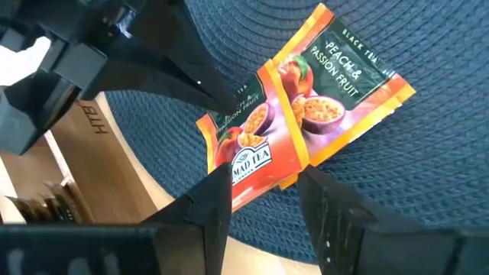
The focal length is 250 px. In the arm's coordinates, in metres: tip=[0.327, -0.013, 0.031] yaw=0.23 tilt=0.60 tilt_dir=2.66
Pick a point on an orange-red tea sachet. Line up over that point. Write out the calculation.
Orange-red tea sachet: at (248, 141)
Going straight down, the gripper lands at: (279, 174)
Error right in the picture ≈ -0.022 m
Error up in the picture ≈ 0.016 m
Picture right, in the arm's axes = (cos(yaw), sin(yaw)) = (cos(0.23), sin(0.23)) = (0.974, 0.228)
Picture up, in the arm's axes = (-sin(yaw), cos(yaw)) = (-0.228, 0.974)
Move = error right × picture right + error up × picture up = -0.022 × (0.974, 0.228) + 0.016 × (-0.228, 0.974) = (-0.025, 0.011) m
Target = tip + move = (0.327, -0.013) + (-0.025, 0.011) = (0.302, -0.002) m
Length of the move = √((-0.025)² + 0.011²) = 0.027 m
Lined up to begin with (within 0.02 m)? 0.027 ≥ 0.02, so no
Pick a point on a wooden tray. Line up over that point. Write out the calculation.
Wooden tray: at (66, 165)
Going straight down, the gripper lands at: (279, 174)
Error right in the picture ≈ -0.142 m
Error up in the picture ≈ 0.000 m
Picture right, in the arm's axes = (cos(yaw), sin(yaw)) = (cos(0.23), sin(0.23)) = (0.974, 0.228)
Picture up, in the arm's axes = (-sin(yaw), cos(yaw)) = (-0.228, 0.974)
Move = error right × picture right + error up × picture up = -0.142 × (0.974, 0.228) + 0.000 × (-0.228, 0.974) = (-0.138, -0.032) m
Target = tip + move = (0.327, -0.013) + (-0.138, -0.032) = (0.189, -0.045) m
Length of the move = √((-0.138)² + (-0.032)²) = 0.142 m
Lined up to begin with (within 0.02 m)? 0.142 ≥ 0.02, so no
